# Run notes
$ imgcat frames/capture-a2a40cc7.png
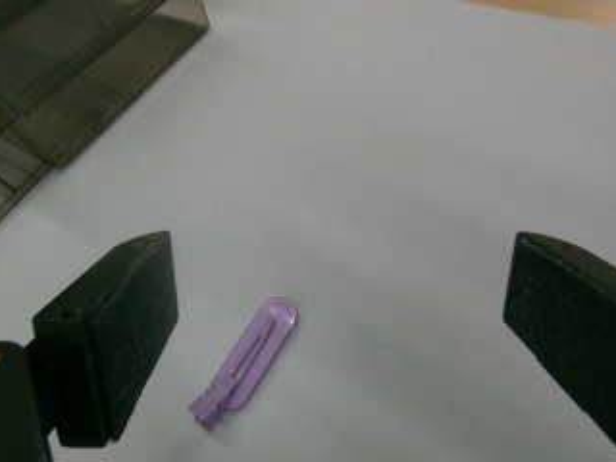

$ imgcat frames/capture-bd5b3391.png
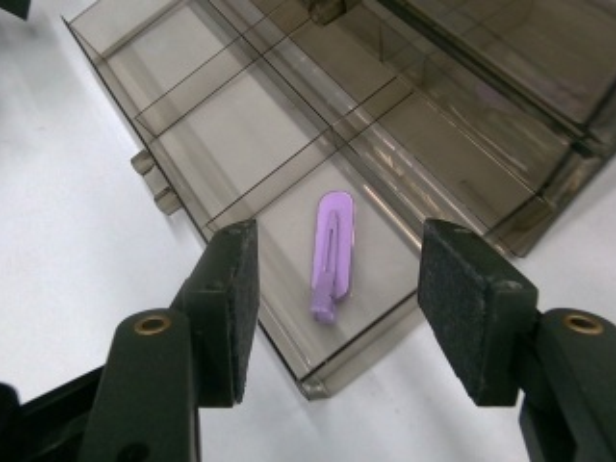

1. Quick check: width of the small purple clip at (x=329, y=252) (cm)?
1.4cm
